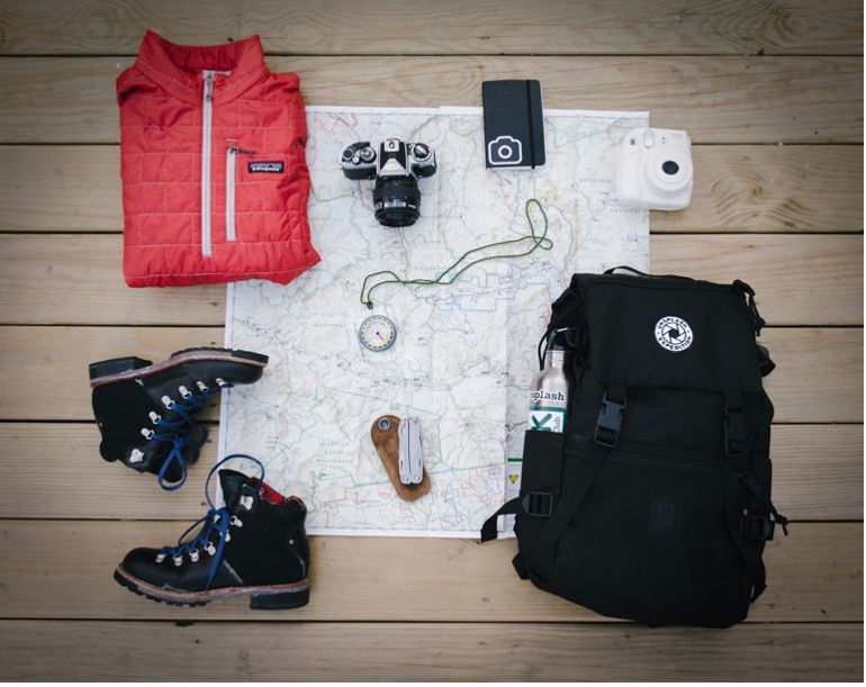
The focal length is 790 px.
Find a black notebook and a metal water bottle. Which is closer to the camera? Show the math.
Black notebook: at (513, 124), depth ≈ 127.4 cm
Metal water bottle: at (552, 385), depth ≈ 113.8 cm
Depths: 113.8 < 127.4
Closer: metal water bottle
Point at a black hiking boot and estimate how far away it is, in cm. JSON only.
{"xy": [232, 552], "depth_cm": 118.6}
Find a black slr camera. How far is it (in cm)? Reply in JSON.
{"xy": [391, 177], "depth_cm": 118.6}
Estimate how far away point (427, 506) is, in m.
1.23
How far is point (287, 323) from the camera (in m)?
1.25
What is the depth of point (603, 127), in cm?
129.2
